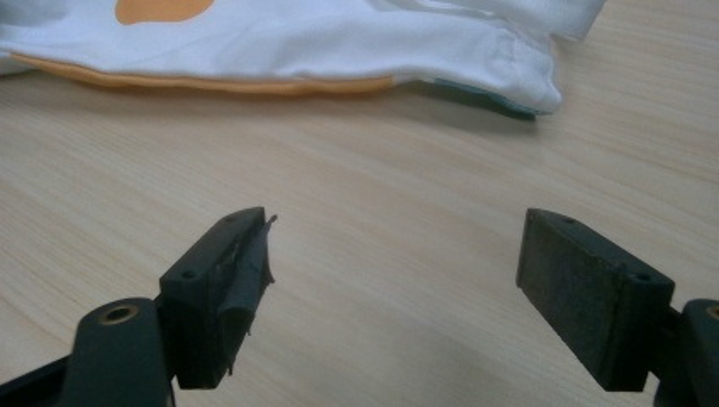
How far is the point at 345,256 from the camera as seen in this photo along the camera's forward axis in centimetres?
15.1

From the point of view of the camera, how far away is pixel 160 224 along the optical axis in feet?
0.537

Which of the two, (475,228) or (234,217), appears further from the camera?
(475,228)

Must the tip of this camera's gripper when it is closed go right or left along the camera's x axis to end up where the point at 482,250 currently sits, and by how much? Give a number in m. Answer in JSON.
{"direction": "right", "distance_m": 0.042}

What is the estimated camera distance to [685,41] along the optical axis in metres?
0.225

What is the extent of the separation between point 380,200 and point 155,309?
11.4 centimetres

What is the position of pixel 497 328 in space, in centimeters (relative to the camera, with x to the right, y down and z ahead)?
(5.0, 4.5, 13.3)

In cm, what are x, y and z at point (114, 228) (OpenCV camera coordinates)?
(-10.9, 1.1, 16.4)

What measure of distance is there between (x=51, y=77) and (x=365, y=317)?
244 mm

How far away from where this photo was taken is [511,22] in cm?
19.0

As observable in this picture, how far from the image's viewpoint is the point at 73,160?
0.617ft

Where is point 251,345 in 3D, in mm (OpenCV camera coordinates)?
(-39, 51, 133)

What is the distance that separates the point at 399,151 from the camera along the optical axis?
0.182m

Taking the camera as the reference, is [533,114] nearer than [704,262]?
No

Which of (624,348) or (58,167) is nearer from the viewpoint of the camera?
(624,348)

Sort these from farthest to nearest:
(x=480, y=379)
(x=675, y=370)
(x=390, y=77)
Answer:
(x=390, y=77) > (x=480, y=379) > (x=675, y=370)

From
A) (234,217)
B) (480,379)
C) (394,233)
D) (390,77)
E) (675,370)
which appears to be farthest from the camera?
(390,77)

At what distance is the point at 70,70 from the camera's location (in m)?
0.208

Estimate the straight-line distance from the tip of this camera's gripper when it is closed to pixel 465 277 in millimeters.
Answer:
51

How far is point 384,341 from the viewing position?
0.433 ft

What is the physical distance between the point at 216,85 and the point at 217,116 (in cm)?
1.7

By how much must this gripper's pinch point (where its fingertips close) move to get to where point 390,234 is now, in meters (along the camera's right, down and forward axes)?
(0.005, 0.007, 0.044)

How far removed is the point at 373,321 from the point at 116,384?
3.83 inches

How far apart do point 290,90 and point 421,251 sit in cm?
11.5

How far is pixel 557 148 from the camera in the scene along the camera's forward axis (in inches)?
7.09

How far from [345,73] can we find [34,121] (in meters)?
0.177

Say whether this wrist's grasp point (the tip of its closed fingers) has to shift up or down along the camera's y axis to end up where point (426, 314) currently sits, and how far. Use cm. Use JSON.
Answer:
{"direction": "down", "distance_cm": 3.5}
